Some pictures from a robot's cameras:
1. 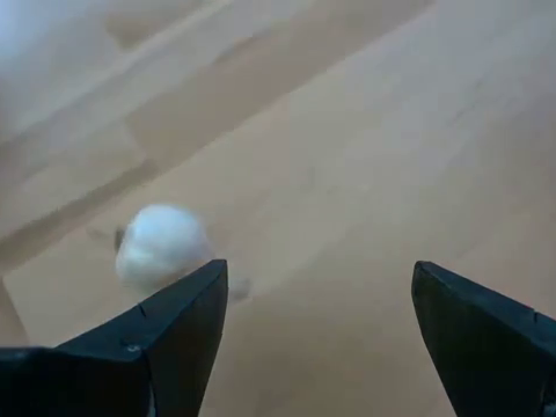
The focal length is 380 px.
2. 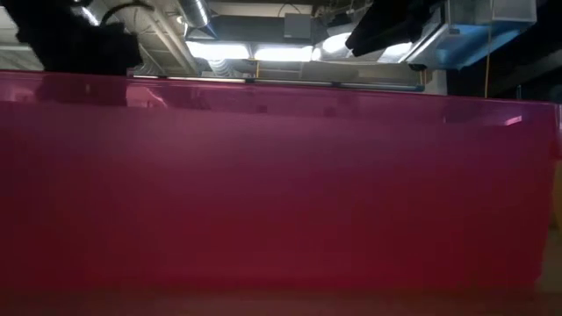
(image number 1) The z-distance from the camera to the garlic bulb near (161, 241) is 17 cm.
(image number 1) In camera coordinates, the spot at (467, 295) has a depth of 8 cm.
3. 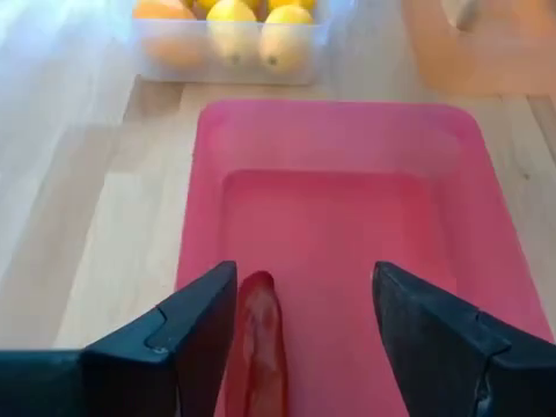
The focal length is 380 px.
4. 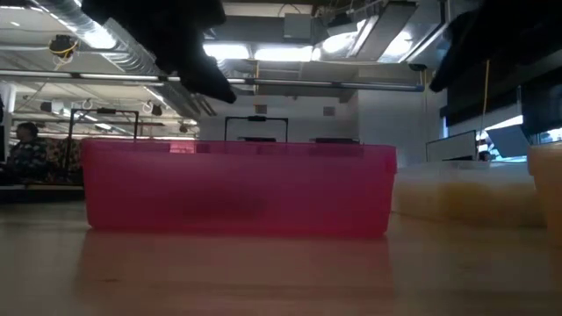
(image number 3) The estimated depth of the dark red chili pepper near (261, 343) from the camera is 21 cm.
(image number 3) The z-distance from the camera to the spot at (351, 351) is 24 cm.
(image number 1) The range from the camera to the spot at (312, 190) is 22 cm.
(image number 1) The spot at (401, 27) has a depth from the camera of 26 cm.
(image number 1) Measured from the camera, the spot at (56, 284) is 21 cm away.
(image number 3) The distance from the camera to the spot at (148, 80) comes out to 36 cm.
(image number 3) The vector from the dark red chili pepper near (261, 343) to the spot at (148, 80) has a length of 27 cm.
